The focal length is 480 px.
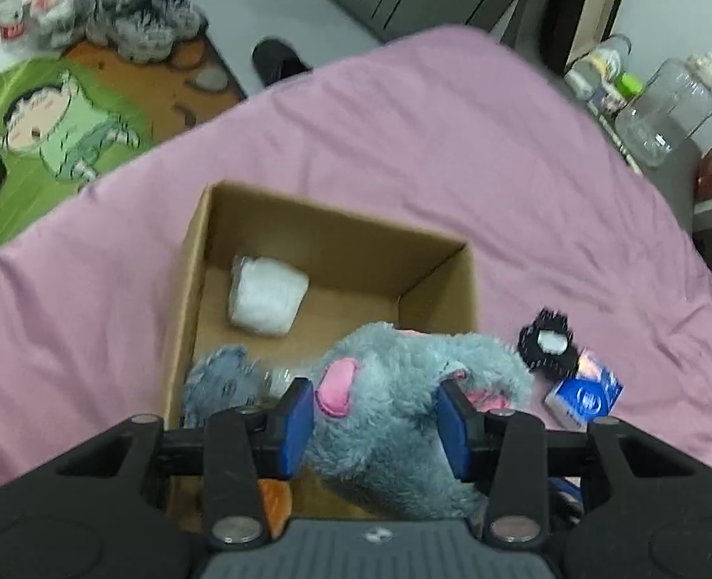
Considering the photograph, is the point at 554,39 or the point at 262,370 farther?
the point at 554,39

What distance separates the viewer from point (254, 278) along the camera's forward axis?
0.902 feet

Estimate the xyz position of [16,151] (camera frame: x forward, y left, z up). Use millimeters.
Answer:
(719, 661, 259)

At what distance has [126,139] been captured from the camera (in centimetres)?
82.3

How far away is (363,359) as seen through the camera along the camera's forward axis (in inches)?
6.40

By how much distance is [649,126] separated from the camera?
63.9 cm

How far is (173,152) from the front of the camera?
337 millimetres

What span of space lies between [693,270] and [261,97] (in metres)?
0.566

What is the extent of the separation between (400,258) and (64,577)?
259 millimetres

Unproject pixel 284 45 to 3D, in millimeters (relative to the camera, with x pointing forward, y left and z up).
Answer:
(1039, 180, 588)

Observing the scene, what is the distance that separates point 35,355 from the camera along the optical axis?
23.8 cm

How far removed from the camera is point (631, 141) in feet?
2.173

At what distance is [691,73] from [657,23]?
357mm

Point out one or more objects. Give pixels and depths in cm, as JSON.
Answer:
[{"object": "grey plush", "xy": [407, 401], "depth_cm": 14.9}, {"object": "blue pack", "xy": [586, 398], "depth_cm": 34.1}, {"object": "open box", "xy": [449, 292], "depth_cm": 28.0}, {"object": "white wad", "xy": [267, 295], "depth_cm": 27.6}]

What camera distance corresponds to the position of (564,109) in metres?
0.549

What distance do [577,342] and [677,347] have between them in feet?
0.561

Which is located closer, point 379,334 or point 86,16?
point 379,334
